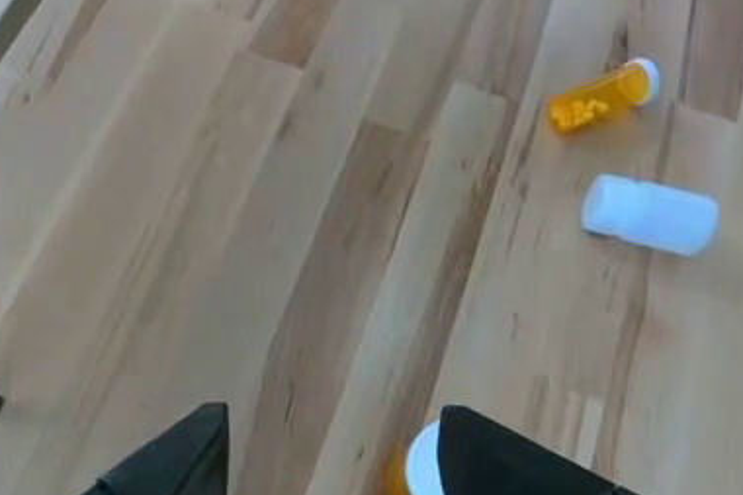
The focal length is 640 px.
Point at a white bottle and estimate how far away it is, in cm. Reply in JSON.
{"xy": [659, 216], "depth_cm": 34.1}
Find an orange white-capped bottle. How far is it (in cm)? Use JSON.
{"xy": [624, 89], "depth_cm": 38.1}
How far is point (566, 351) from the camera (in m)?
0.34
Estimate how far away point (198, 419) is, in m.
0.10
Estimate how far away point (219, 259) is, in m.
0.35
